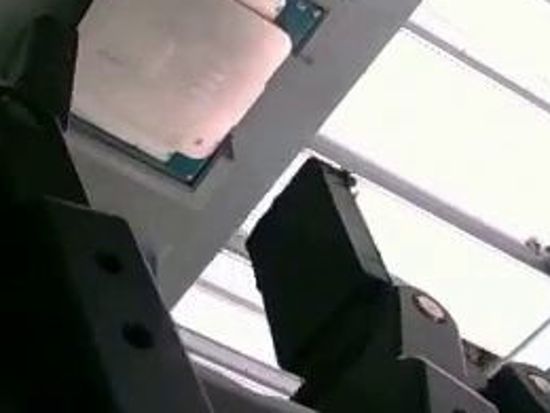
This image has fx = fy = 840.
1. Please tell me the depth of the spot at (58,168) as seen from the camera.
4.0 inches
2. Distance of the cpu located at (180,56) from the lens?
7.3 inches
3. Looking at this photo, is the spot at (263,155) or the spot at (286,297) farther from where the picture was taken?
The spot at (263,155)
